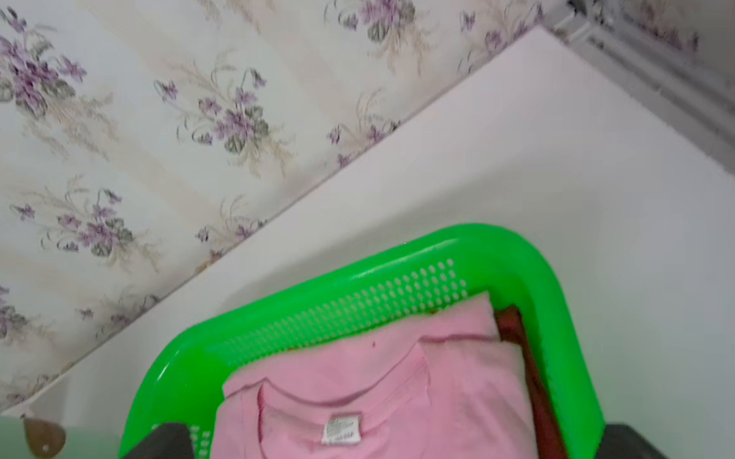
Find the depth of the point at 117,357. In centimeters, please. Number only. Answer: 60.7
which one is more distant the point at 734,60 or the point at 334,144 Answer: point at 334,144
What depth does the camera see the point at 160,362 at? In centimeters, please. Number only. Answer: 40.9
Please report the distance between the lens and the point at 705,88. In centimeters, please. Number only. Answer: 39.9
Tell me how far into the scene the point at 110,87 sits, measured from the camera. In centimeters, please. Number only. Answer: 45.8
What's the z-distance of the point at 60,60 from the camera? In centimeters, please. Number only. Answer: 43.0
